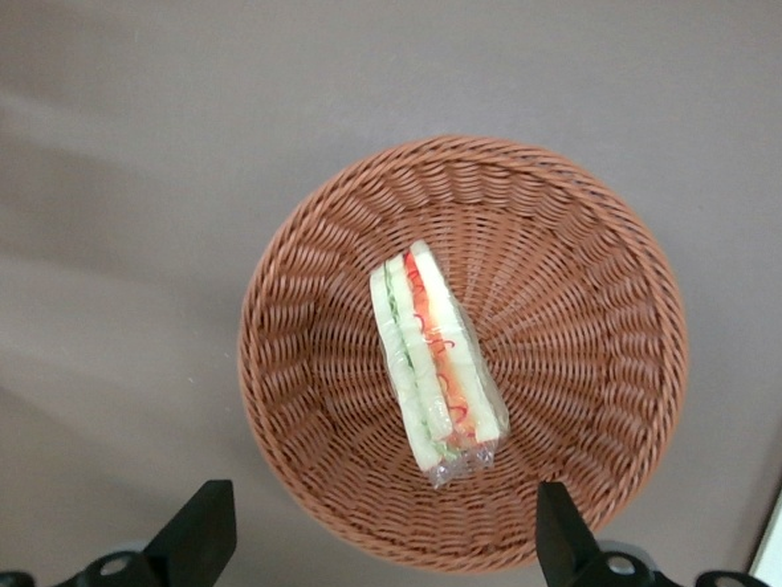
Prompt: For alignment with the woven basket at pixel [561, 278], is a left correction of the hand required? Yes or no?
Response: No

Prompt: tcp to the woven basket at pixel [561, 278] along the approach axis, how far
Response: About 20.7 cm

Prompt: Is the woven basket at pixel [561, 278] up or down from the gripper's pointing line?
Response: Up

